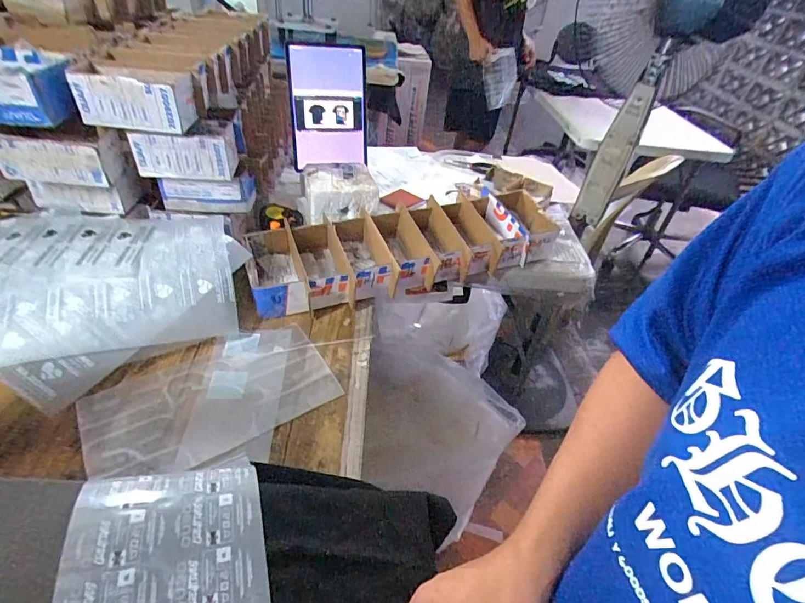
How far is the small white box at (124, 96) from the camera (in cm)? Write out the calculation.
Endpoints: (72, 94), (195, 105)
Real size ≈ 18.9 cm
Size in pixels = √((195 − 72)² + (105 − 94)²) = 123 px
Focal length ≈ 440 px
Depth = focal length × real size / size in pixels = 440 × 18.9 / 123 = 67.6 cm
